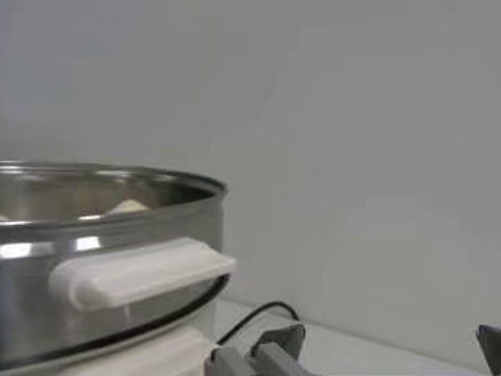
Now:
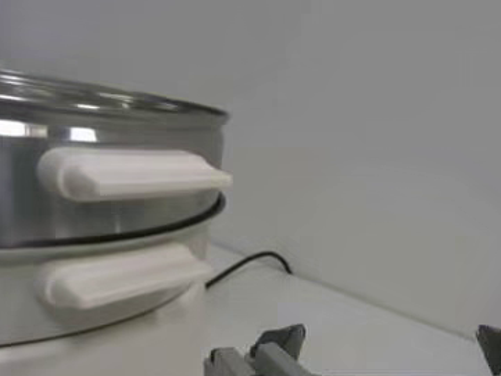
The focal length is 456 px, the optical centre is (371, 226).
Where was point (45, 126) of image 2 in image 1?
[51, 243]
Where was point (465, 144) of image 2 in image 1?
[458, 179]
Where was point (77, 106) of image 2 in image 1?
[79, 218]
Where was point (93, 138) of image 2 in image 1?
[98, 244]
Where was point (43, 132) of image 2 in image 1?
[50, 248]
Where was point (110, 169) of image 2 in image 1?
[119, 276]
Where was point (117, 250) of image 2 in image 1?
[131, 346]
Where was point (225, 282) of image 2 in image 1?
[236, 337]
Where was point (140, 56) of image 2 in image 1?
[131, 119]
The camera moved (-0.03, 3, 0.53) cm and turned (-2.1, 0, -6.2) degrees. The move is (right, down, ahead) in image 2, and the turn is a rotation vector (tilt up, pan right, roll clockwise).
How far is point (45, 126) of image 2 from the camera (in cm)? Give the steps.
In image 1: (51, 243)
Lens distortion: small
Corrected for the turn = (51, 243) rotated by (2.1, 0, 6.2) degrees = (52, 192)
Shift in y = 192 - 126 = 66 px
Pixels from centre = 192 - 226 = -34 px
Depth = (focal length · move down - pixels from centre · move ahead) / shift = (456 · 3 - (-34) · 0.53) / 66 = (1368 - (-18.02)) / 66 = 1386.02 / 66 = 21.0 cm
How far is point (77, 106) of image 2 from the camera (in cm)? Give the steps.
In image 1: (79, 218)
Lens distortion: small
Corrected for the turn = (79, 218) rotated by (2.1, 0, 6.2) degrees = (82, 170)
Shift in y = 170 - 106 = 64 px
Pixels from centre = 170 - 226 = -56 px
Depth = (focal length · move down - pixels from centre · move ahead) / shift = (456 · 3 - (-56) · 0.53) / 64 = (1368 - (-29.68)) / 64 = 1397.68 / 64 = 21.8 cm
